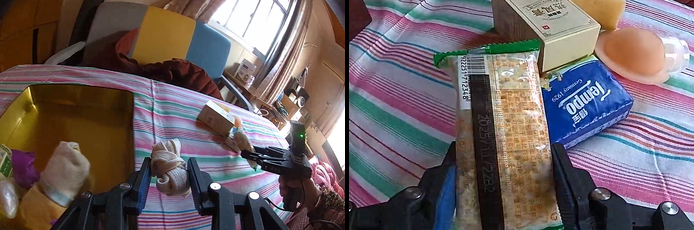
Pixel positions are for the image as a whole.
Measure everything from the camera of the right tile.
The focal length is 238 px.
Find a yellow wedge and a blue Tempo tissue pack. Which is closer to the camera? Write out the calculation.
Yellow wedge: pixel (597, 5), depth ≈ 19.4 cm
Blue Tempo tissue pack: pixel (585, 105), depth ≈ 14.8 cm
Comparison: 14.8 < 19.4
Closer: blue Tempo tissue pack
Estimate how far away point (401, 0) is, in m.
0.314
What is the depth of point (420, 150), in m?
0.161
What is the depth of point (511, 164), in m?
0.101
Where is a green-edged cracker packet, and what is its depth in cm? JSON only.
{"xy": [502, 144], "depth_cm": 10.4}
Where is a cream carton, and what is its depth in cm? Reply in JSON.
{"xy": [546, 20], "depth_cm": 17.0}
